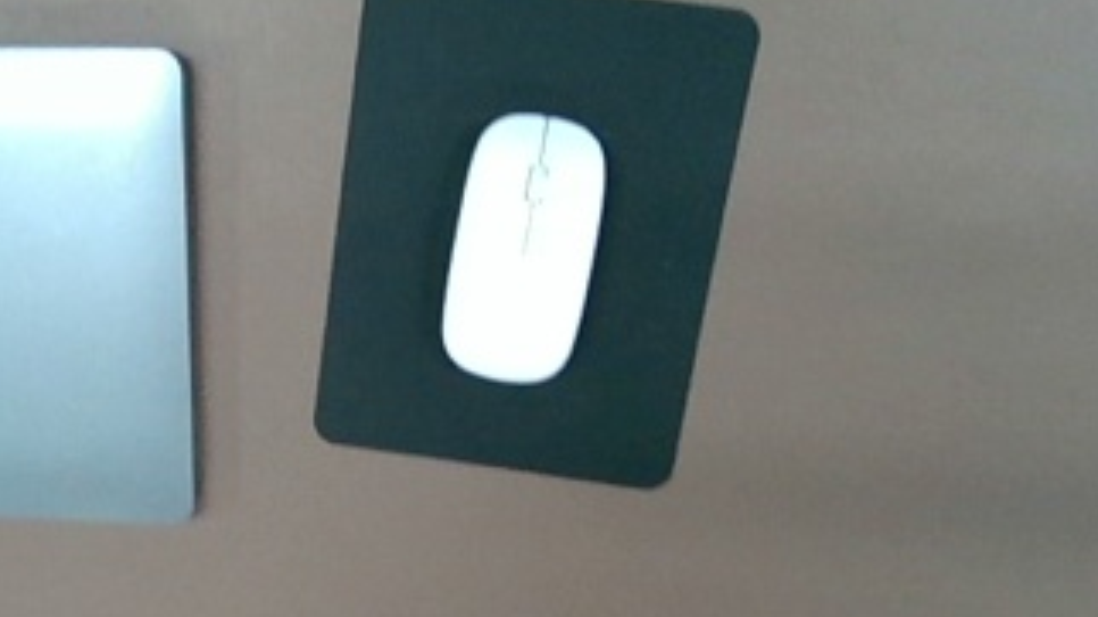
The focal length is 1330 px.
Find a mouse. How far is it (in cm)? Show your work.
Pixel: (523, 247)
Edge pixels: (498, 379), (550, 118)
Size in the image = sqrt((550 - 498)**2 + (379 - 118)**2) = 266 px
Actual size ~ 11.2 cm
Distance = focal length * actual size / size in the image = 1330 * 11.2 / 266 = 56.0 cm
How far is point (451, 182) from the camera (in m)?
0.57
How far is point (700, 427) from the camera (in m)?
0.59
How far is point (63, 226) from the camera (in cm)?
58.4
